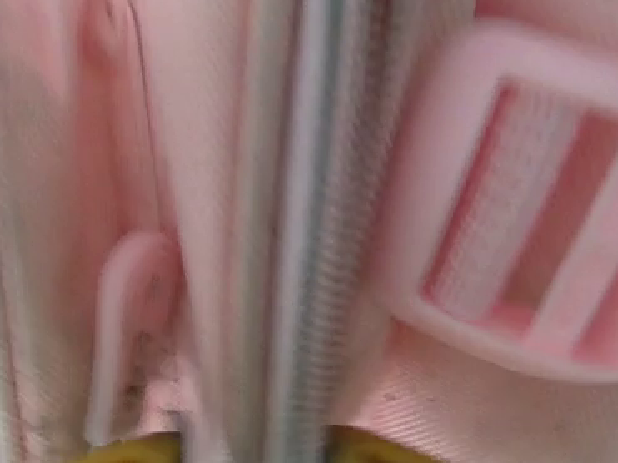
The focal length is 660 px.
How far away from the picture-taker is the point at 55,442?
118mm

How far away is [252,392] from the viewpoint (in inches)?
3.42

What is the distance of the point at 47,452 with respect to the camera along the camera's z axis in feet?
0.389

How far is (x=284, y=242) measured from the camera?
8.4 centimetres

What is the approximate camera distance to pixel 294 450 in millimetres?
88

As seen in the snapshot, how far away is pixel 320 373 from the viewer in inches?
3.41

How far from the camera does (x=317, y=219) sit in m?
0.083
